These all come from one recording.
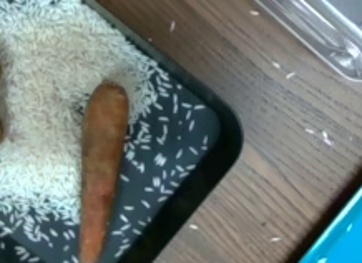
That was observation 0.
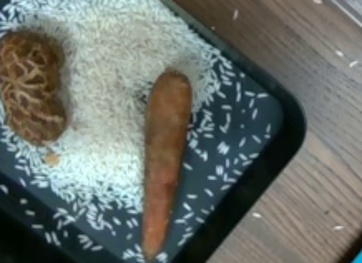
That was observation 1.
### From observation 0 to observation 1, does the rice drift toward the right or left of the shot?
right

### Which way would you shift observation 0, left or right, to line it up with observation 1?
right

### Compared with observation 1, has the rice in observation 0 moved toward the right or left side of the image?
left

